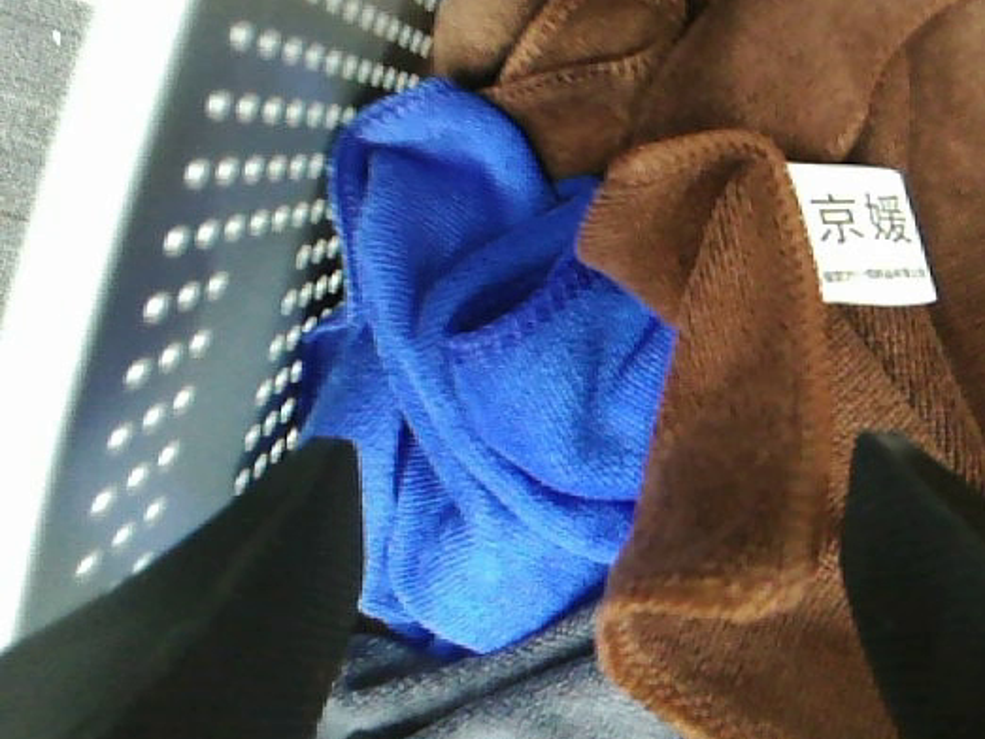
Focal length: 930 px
how far to strafe and how far to raise or lower to aim at the dark brown towel located at column 925, row 57
Tell me briefly.
Correction is 0.065 metres to the right and 0.044 metres up.
How far apart sideways are the gripper tips and the blue cloth located at column 491, row 338, and in what direction? Tell me briefly.
Just about 0.020 metres to the left.
Project the fingertip-to-blue cloth located at column 491, row 338 vector onto the approach axis: how long is it? Tell me briefly.
The blue cloth located at column 491, row 338: 0.057 metres.
How far does the TCP still need to travel forward to reach the level of the dark brown towel located at column 925, row 57? Tell me briefly.
0.082 metres forward.
